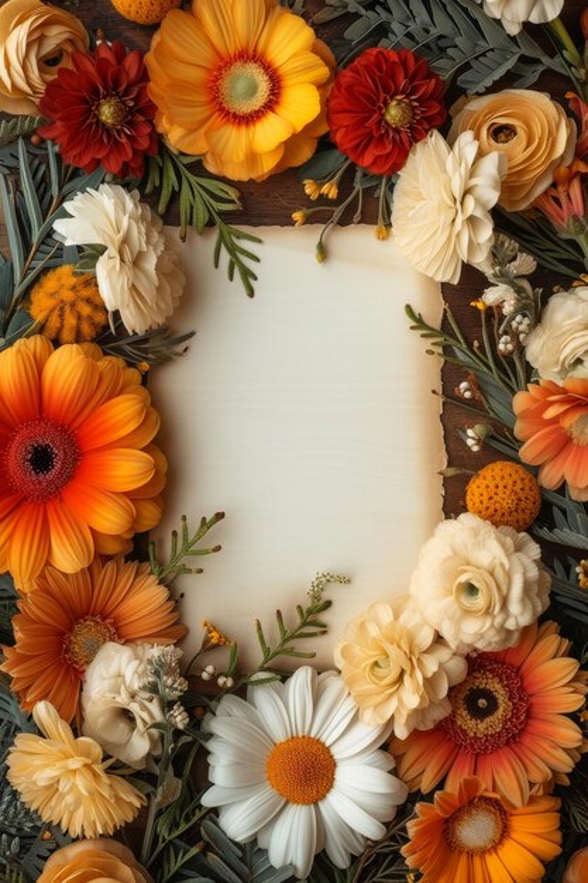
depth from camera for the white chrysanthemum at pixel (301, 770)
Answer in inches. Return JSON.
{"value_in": 25.7}

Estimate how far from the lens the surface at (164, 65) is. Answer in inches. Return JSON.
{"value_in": 25.8}

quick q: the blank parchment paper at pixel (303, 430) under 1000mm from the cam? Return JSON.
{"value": true}

